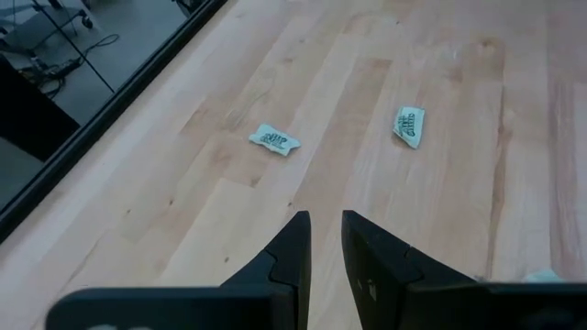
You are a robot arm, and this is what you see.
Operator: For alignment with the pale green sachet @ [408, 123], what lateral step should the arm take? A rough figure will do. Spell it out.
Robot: Right twelve centimetres
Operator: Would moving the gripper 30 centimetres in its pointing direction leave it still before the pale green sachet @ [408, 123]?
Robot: No
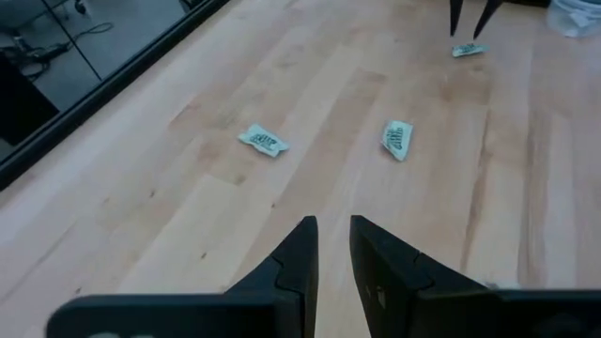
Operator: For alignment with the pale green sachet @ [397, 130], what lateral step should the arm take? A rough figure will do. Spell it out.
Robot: Right ten centimetres
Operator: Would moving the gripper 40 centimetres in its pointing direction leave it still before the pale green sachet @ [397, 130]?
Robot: No
